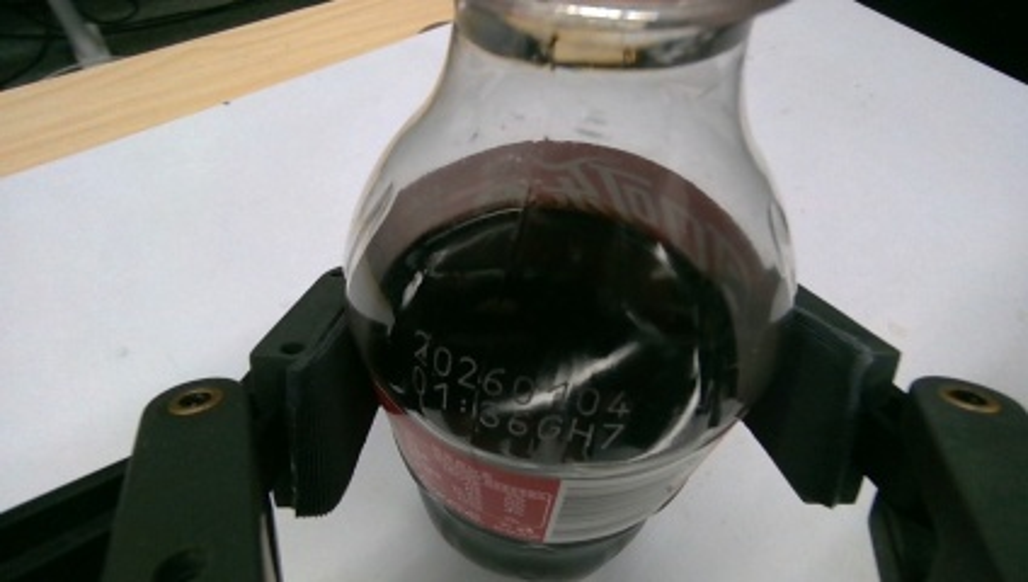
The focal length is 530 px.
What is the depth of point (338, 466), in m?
0.084
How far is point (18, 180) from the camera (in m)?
0.212
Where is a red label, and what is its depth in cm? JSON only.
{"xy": [505, 500], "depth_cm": 7.8}
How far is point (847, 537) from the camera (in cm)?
16.0
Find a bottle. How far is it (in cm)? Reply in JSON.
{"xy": [573, 284], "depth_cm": 6.7}
